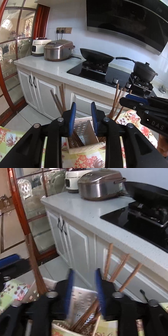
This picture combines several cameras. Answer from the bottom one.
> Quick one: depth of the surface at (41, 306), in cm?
About 6.7 cm.
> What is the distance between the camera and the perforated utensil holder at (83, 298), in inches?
9.0 in from the camera.
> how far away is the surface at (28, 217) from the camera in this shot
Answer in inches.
Its depth is about 46.1 in.
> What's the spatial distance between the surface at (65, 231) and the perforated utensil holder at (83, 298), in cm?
Estimated: 70.6 cm.
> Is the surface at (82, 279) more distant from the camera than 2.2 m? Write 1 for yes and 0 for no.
0
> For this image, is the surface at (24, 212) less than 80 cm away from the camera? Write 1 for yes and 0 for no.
0
